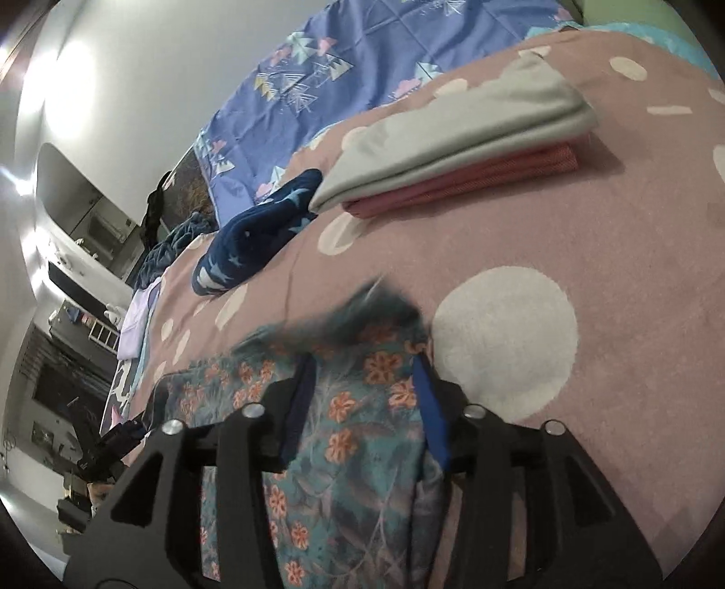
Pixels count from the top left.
> What's the distance from my viewpoint to the garment seen at (349, 444) (centimeters)? Number only.
12.1
> Quick one: the surface at (224, 331) nearer the lens than the surface at (393, 194)?
No
> Depth of the surface at (338, 385) from the viewer (centimeters)? Number only.
15.1
> Pick the nearer of the surface at (556, 181) and the surface at (397, 166).
surface at (556, 181)
> the depth at the surface at (459, 466) (centimeters)? Number only.
6.3
